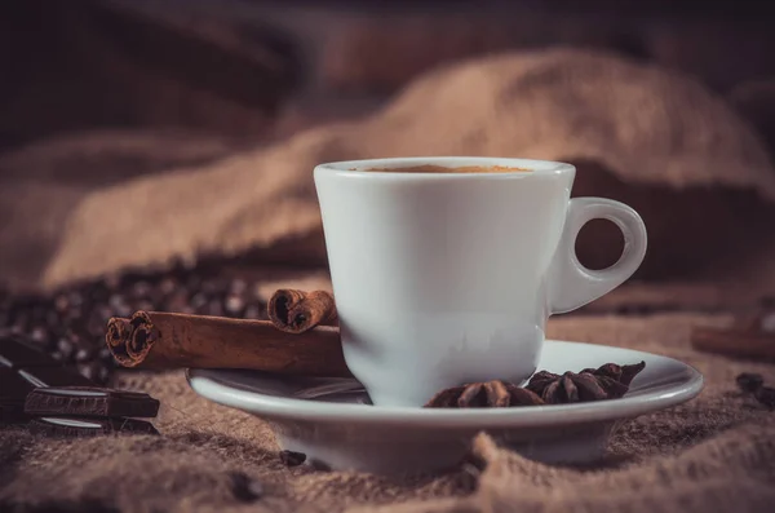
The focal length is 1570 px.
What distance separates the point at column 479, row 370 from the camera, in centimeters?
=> 39.6 centimeters
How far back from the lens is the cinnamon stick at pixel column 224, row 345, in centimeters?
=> 41.1 centimeters
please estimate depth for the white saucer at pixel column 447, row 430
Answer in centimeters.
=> 35.6 centimeters
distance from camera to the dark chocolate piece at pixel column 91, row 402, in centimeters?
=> 40.6 centimeters
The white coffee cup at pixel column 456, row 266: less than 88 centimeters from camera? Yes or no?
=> Yes
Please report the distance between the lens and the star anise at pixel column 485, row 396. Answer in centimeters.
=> 38.1 centimeters
